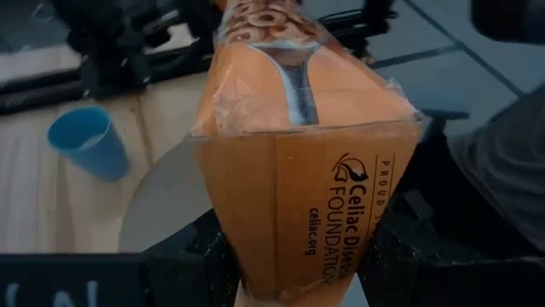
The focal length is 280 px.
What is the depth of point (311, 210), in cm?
6.8
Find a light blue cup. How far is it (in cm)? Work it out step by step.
Location: (89, 118)
Opposite edges: (71, 111), (103, 180)
Span in pixels = √((103 − 71)² + (180 − 111)²) = 76 px
True span ≈ 11.0 cm
Distance = focal length × true span / span in pixels = 280 × 11.0 / 76 = 40.5 cm
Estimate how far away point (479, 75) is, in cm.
194.1
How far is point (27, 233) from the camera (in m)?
0.384
